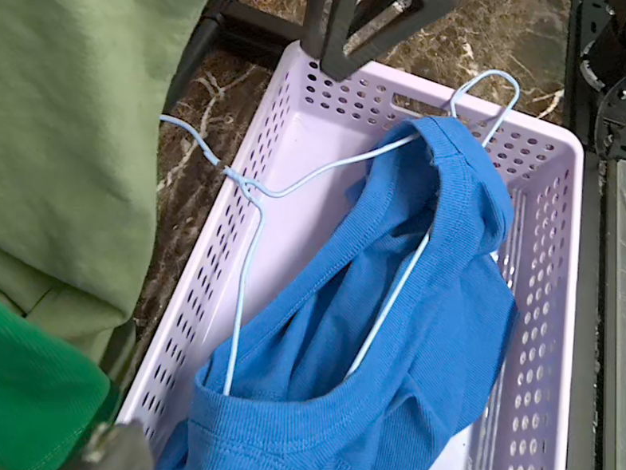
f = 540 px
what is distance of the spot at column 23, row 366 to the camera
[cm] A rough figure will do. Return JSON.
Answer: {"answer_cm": 28}
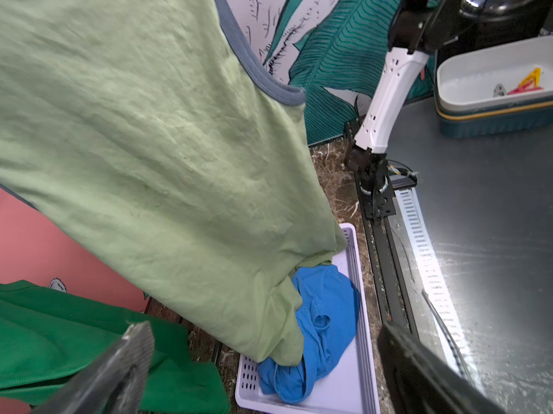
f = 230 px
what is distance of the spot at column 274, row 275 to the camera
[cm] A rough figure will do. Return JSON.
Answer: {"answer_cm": 42}
